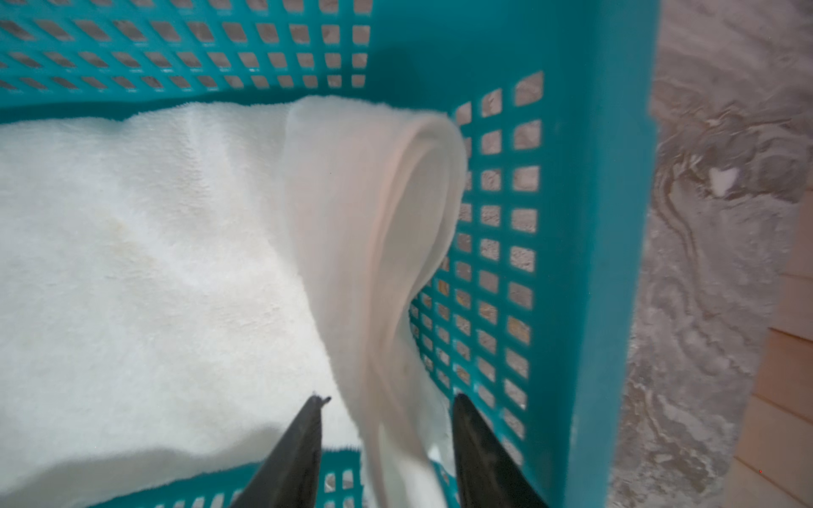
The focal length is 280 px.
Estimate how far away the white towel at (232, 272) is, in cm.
14.3
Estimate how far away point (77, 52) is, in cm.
10.4
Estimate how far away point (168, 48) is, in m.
0.104
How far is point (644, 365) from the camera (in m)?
0.208
